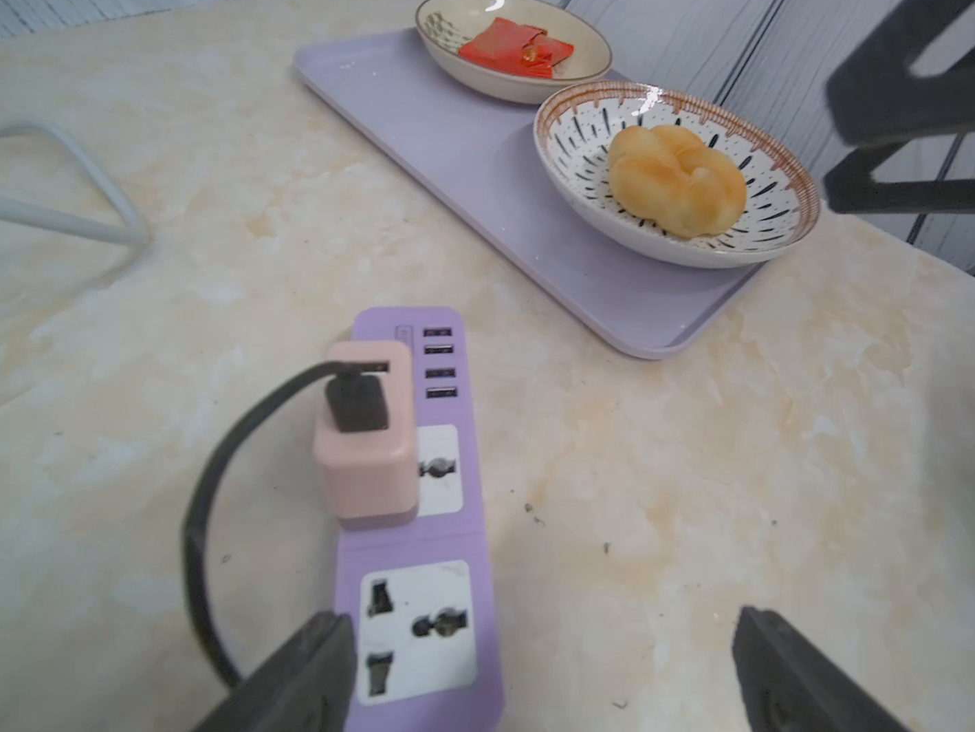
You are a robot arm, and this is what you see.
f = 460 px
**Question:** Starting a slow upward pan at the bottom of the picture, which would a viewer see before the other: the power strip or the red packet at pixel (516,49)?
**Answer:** the power strip

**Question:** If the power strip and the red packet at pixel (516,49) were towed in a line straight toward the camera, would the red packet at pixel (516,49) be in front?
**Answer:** no

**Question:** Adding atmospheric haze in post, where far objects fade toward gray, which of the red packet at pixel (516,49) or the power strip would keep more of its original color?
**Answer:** the power strip

